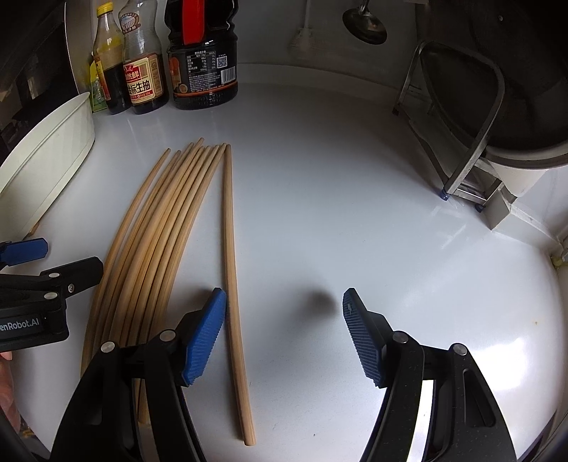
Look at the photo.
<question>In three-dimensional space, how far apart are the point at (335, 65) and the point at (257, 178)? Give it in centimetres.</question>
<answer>29.0 centimetres</answer>
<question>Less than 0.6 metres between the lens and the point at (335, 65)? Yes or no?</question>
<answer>Yes</answer>
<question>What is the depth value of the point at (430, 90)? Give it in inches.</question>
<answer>7.9 inches</answer>
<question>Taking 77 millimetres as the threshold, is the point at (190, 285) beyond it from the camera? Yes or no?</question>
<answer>Yes</answer>
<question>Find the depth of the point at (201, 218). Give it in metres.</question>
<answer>0.152 metres</answer>
